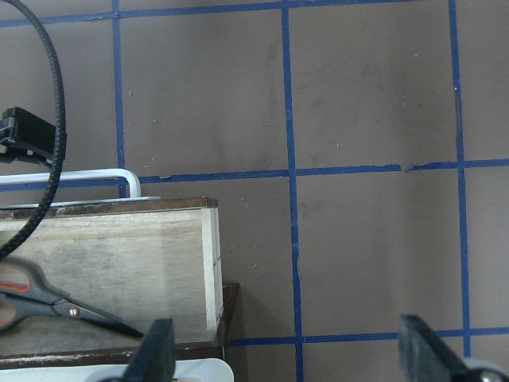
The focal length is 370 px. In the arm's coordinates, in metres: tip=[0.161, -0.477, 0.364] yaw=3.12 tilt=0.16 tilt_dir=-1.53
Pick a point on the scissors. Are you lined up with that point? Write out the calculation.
Scissors: pixel (27, 296)
Going straight down, the gripper lands at: (270, 247)
Offset right in the picture ≈ -0.229 m
Offset up in the picture ≈ -0.024 m
Picture right, in the arm's axes = (cos(yaw), sin(yaw)) = (cos(3.12), sin(3.12)) = (-1.000, 0.022)
Picture up, in the arm's axes = (-sin(yaw), cos(yaw)) = (-0.022, -1.000)
Move = offset right × picture right + offset up × picture up = -0.229 × (-1.000, 0.022) + (-0.024) × (-0.022, -1.000) = (0.230, 0.019) m
Target = tip + move = (0.161, -0.477) + (0.230, 0.019) = (0.391, -0.458) m
Distance to move = √(0.230² + 0.019²) = 0.231 m
Lined up (within 0.02 m)? 0.231 ≥ 0.02, so no
